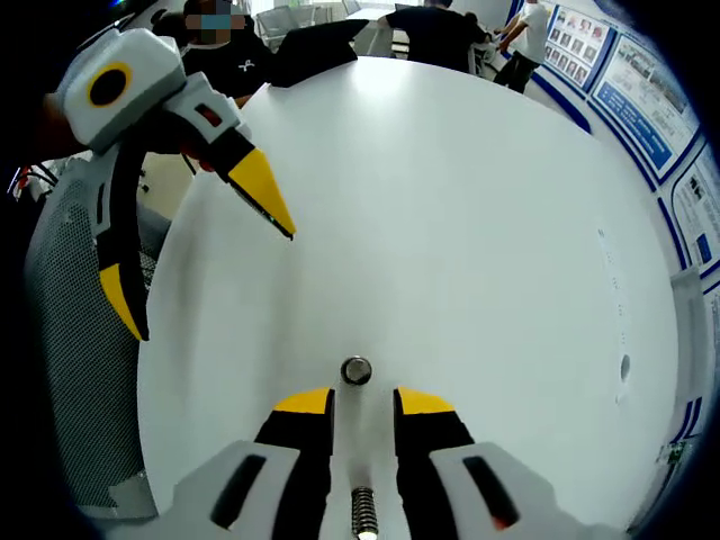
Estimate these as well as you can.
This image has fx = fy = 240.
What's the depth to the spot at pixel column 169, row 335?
16 centimetres

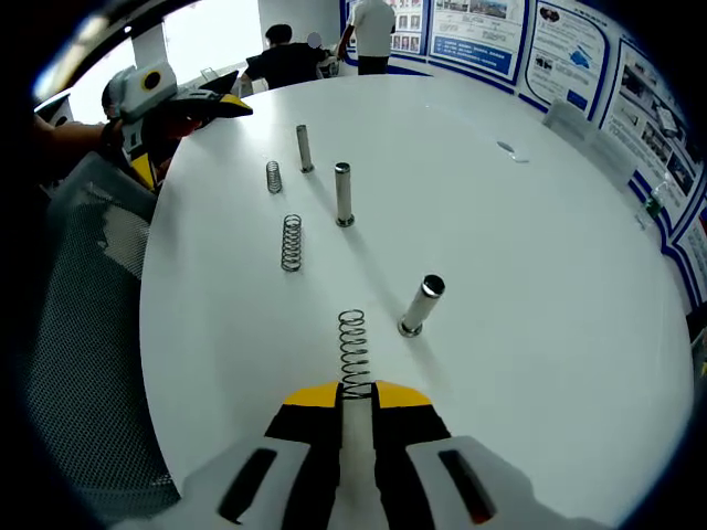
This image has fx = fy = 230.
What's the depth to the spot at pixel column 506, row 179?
26 centimetres

